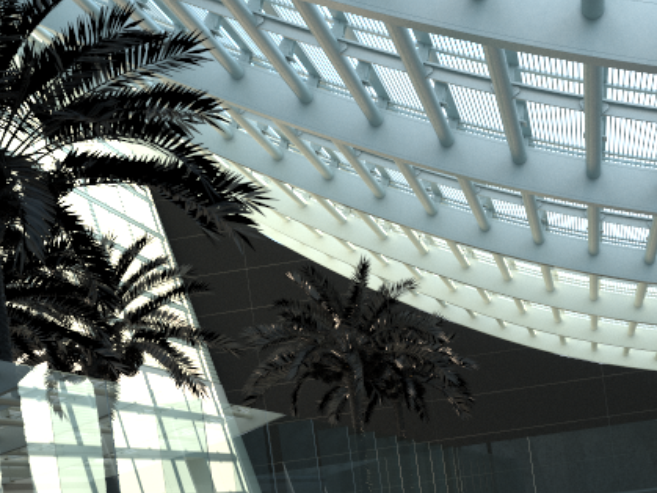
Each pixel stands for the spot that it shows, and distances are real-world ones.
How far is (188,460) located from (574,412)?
29.1m

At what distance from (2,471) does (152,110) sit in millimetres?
5517

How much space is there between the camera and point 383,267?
3640cm

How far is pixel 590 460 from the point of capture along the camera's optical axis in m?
39.7

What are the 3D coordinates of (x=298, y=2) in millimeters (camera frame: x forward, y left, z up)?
(13579, 253, 2247)

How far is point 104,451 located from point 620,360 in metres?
31.2

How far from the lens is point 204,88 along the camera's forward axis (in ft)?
61.0

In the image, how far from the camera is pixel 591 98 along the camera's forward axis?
13.8 m

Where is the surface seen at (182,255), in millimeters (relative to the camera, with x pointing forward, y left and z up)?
(44453, 4560, -357)

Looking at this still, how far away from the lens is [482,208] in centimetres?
2203

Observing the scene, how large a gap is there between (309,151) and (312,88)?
423 cm

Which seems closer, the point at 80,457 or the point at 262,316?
the point at 80,457

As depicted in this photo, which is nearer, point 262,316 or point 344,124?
point 344,124

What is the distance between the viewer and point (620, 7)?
11.5 meters

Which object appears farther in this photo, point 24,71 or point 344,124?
point 344,124

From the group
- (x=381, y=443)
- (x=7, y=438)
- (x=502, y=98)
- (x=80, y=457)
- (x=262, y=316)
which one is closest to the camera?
(x=7, y=438)

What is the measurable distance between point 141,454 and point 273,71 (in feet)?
26.3

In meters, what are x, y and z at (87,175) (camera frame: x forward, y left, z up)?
(12.69, 2.12, 0.59)

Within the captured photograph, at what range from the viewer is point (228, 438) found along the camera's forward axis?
15.4m

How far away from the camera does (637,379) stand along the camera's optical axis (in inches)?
1617

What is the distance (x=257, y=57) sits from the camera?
60.9 feet

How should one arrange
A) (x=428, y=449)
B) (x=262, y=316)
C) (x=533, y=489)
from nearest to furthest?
(x=428, y=449), (x=533, y=489), (x=262, y=316)

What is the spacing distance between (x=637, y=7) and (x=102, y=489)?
588cm
